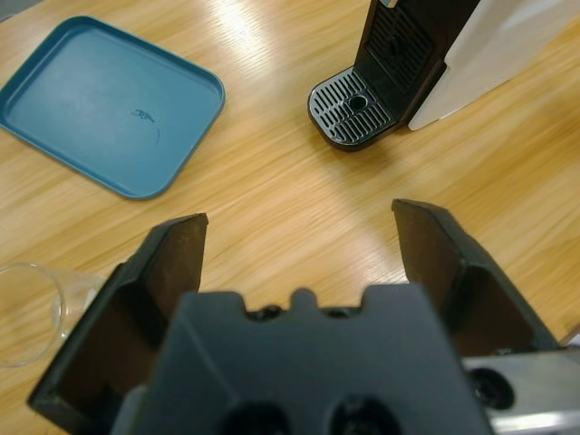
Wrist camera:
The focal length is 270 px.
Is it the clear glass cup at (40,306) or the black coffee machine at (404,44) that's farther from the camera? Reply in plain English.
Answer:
Out of the clear glass cup at (40,306) and the black coffee machine at (404,44), the one further from the camera is the clear glass cup.
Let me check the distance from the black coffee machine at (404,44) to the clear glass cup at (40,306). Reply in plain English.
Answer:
The 3D distance between the black coffee machine at (404,44) and the clear glass cup at (40,306) comes to 0.417 m.
